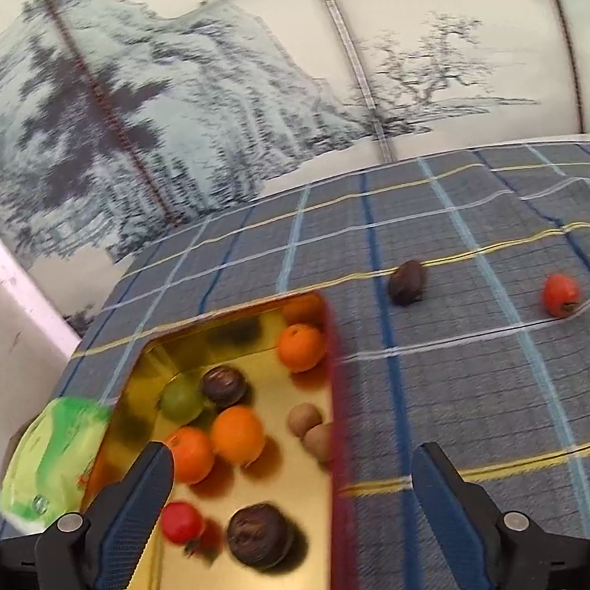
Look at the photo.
Operator: If the robot exchanged the positions of the green fruit at pixel column 180, row 402 and the red tomato-like fruit at pixel column 560, row 292, would the green fruit at pixel column 180, row 402 appear on the left or right of the red tomato-like fruit at pixel column 560, row 292?
Robot: right
Operator: Which direction, left or right, should a viewer glance to move from the red tomato-like fruit at pixel column 560, row 292 over to the green fruit at pixel column 180, row 402 in this picture?
Robot: left
